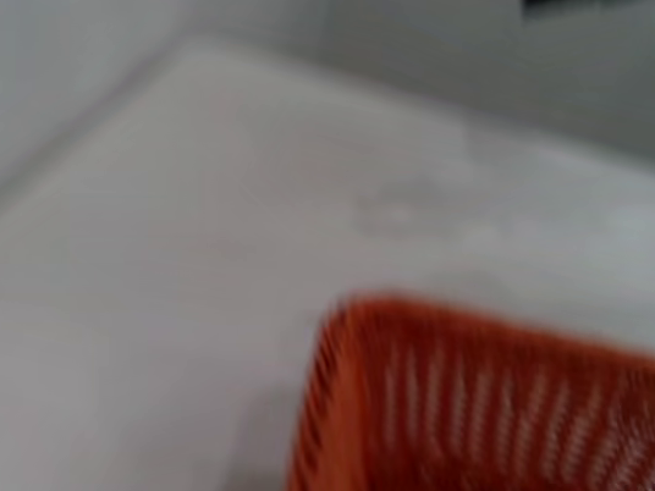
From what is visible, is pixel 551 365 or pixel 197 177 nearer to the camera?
pixel 551 365

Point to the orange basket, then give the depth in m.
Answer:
(451, 412), 0.432 m

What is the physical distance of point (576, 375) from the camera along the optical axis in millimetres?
410

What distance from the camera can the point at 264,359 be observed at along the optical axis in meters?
0.50

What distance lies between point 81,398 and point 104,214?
0.600 feet

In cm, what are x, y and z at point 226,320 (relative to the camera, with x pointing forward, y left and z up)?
(51.8, 7.0, -5.3)

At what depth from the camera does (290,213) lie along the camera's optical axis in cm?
63.2

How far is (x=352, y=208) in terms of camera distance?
0.66m

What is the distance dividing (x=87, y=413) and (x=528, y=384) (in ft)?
0.83

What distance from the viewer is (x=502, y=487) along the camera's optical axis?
44.6 cm

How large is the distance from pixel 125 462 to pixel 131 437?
0.02 meters

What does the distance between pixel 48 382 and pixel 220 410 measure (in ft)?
0.34

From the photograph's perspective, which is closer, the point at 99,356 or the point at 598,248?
the point at 99,356

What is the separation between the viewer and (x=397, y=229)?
2.112ft

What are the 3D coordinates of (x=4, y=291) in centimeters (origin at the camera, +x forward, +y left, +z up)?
(49.8, 21.8, -3.1)

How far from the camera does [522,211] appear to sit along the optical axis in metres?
0.70

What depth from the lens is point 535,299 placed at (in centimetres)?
60.7
